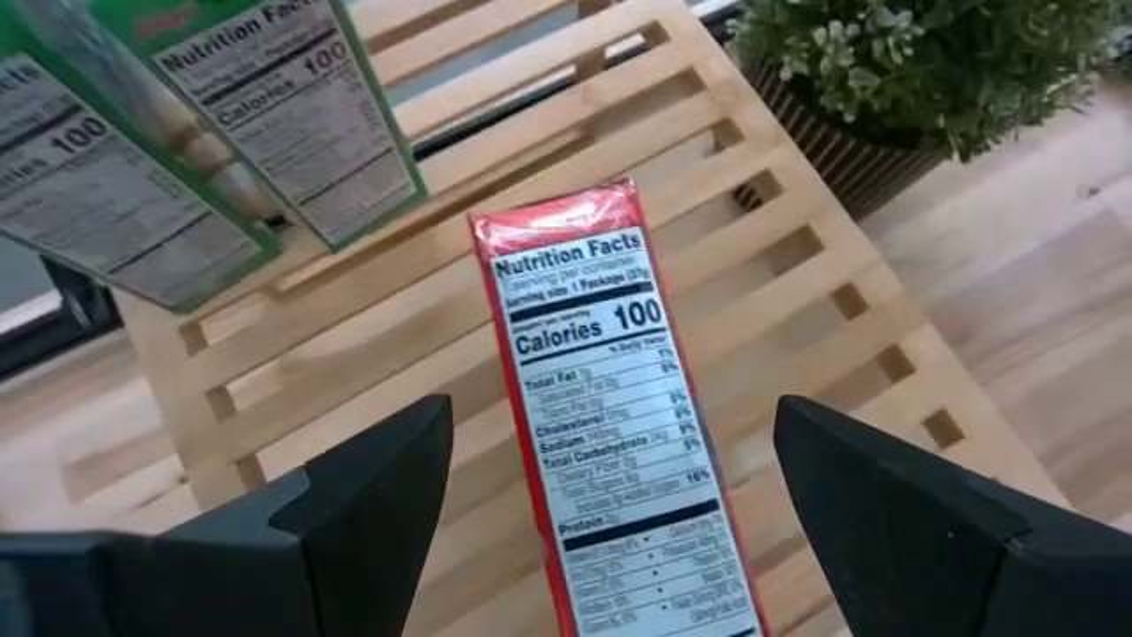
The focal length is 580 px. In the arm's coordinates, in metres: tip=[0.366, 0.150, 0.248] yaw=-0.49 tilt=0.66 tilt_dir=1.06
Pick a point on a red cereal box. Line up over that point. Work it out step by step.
Red cereal box: pixel (616, 416)
Spot straight below the gripper: (614, 434)
Offset right in the picture ≈ 0.001 m
Offset up in the picture ≈ 0.004 m
Picture right, in the arm's axes = (cos(yaw), sin(yaw)) = (cos(-0.49), sin(-0.49)) = (0.882, -0.471)
Picture up, in the arm's axes = (-sin(yaw), cos(yaw)) = (0.471, 0.882)
Move = offset right · picture right + offset up · picture up = 0.001 · (0.882, -0.471) + 0.004 · (0.471, 0.882) = (0.003, 0.003) m
Target = tip + move = (0.366, 0.150) + (0.003, 0.003) = (0.369, 0.153) m
Distance to move = √(0.003² + 0.003²) = 0.004 m
Lined up before the move (within 0.02 m)? 0.004 < 0.02, so yes
